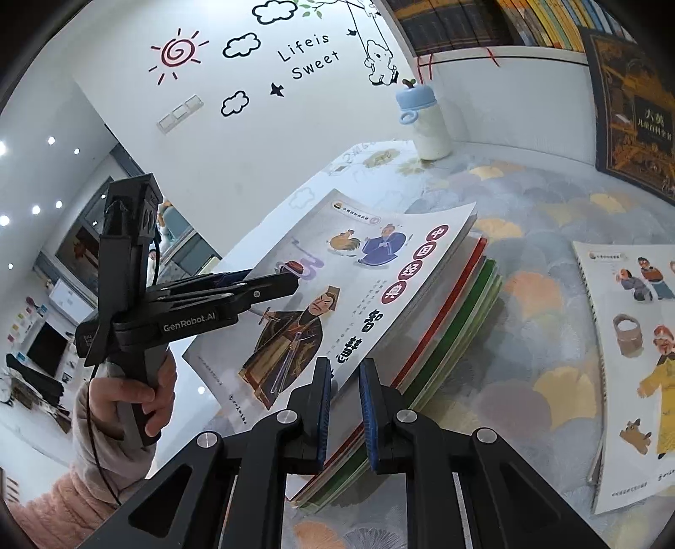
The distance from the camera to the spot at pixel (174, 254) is 1.293 m.
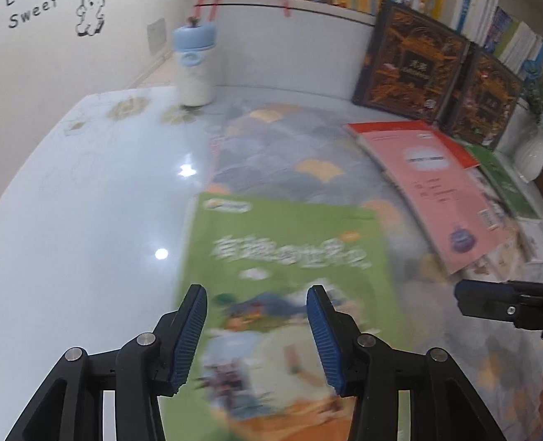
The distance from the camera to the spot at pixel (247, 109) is 0.388 m.
